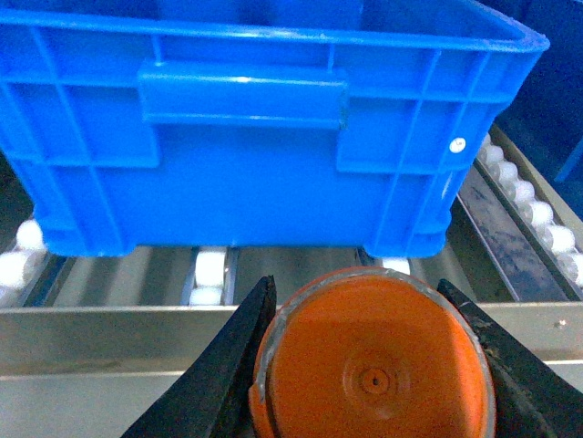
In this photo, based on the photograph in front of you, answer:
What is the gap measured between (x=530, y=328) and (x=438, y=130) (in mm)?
161

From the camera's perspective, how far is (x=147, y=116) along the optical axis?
17.5cm

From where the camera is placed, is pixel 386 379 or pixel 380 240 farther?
pixel 380 240

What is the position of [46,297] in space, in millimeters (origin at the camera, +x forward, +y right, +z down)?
(296, -205, 57)

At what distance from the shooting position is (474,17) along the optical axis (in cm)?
23.6

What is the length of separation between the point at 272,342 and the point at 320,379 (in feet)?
0.035

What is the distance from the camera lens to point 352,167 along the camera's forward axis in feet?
0.711

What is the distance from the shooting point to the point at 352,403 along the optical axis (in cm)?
6.3

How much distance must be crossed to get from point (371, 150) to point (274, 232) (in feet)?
0.292

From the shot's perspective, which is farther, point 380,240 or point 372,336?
point 380,240

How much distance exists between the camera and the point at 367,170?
8.62 inches

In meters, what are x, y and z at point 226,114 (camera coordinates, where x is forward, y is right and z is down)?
(0.174, -0.034, -0.054)

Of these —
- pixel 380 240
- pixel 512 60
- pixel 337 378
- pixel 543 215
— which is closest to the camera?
pixel 337 378

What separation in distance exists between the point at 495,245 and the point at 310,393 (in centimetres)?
30.5

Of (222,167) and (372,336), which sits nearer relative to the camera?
(372,336)

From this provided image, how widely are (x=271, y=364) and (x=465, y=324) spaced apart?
0.038m

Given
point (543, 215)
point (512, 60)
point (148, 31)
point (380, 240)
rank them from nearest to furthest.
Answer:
point (148, 31) < point (512, 60) < point (380, 240) < point (543, 215)

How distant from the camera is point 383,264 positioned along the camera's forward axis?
0.282 metres

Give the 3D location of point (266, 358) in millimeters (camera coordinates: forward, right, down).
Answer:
(65, -6, 23)

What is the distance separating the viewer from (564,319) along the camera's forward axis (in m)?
0.255

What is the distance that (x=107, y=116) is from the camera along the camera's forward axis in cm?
19.0

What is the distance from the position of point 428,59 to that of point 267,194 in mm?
116

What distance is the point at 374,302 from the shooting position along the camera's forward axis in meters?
0.068
